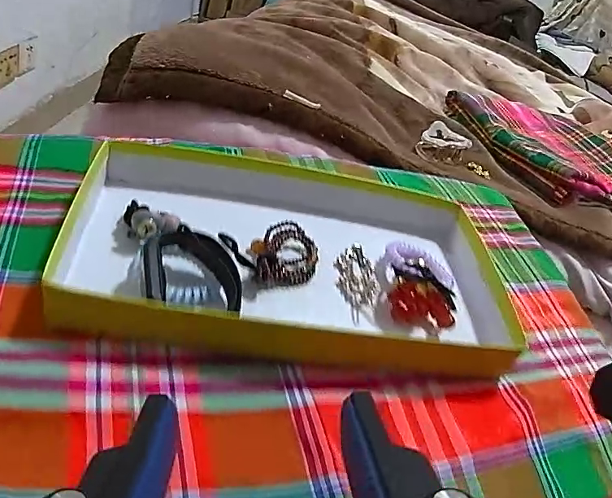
the point at 245,384 depth estimate ... 246 mm
depth reading for the point at 267,362 ... 261 mm
closer to viewer the point at 27,306 vs the point at 302,92 ... the point at 27,306
